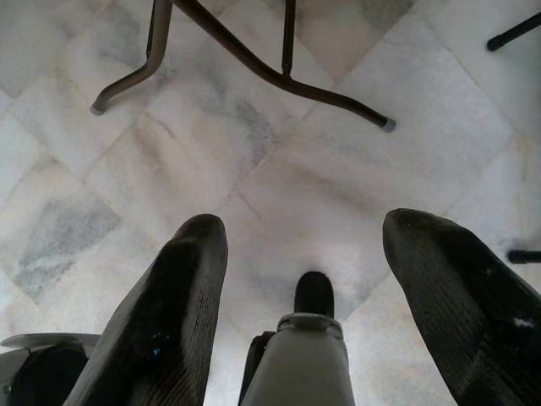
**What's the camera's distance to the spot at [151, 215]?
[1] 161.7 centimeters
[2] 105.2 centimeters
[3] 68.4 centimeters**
[3] 68.4 centimeters

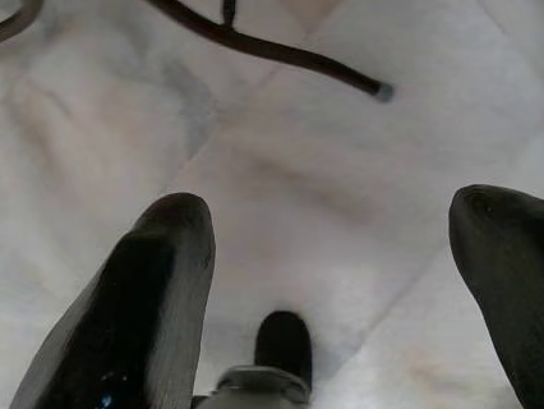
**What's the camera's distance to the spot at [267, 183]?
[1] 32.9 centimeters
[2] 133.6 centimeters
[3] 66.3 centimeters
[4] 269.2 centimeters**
[3] 66.3 centimeters

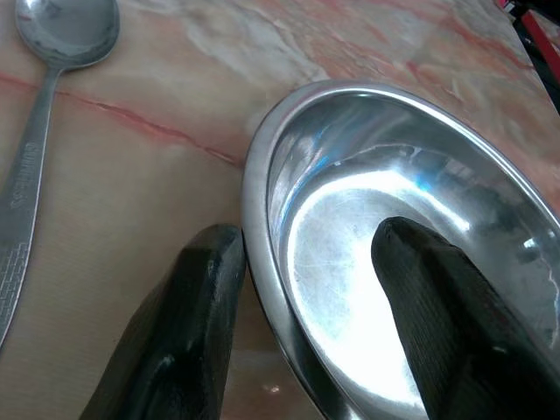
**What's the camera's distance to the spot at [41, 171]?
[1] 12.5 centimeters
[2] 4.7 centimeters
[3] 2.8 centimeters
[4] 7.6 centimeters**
[1] 12.5 centimeters

